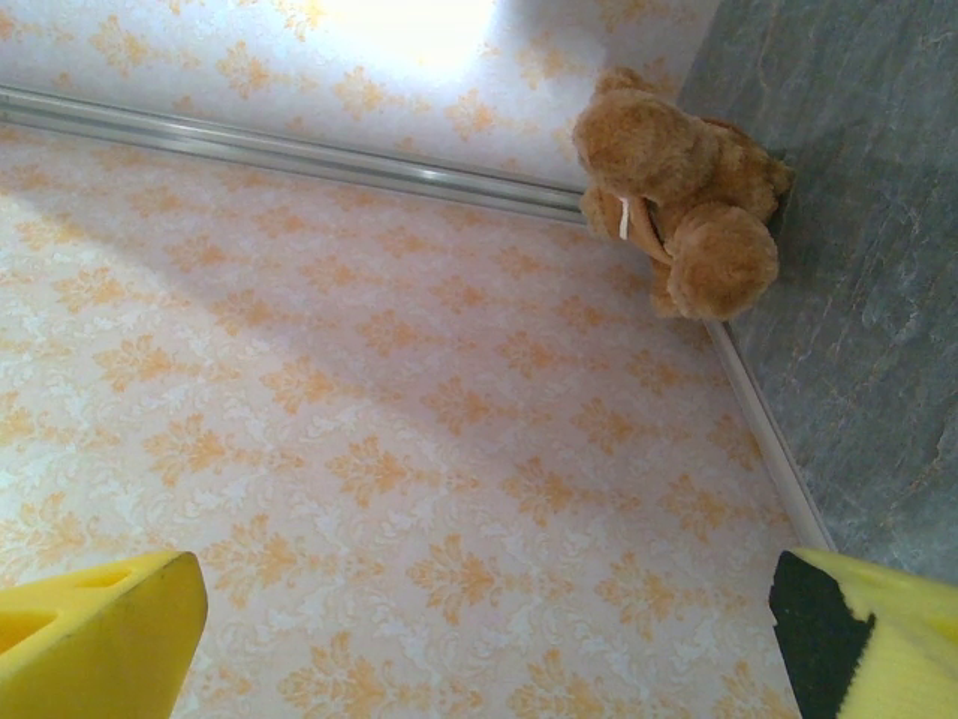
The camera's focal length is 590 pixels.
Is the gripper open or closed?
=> Open
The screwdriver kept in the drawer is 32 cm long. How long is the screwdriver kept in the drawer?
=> 32 cm
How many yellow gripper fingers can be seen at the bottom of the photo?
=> Two
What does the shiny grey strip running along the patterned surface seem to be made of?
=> Metal
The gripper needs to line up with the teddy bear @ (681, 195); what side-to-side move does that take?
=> right by 5.7 inches
